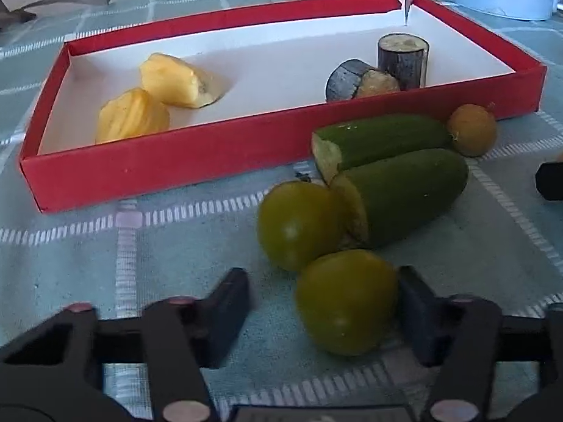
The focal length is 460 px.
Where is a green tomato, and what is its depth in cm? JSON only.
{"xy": [346, 302], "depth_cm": 13.3}
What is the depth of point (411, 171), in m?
0.19
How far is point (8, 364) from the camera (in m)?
0.07
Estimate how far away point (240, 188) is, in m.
0.22
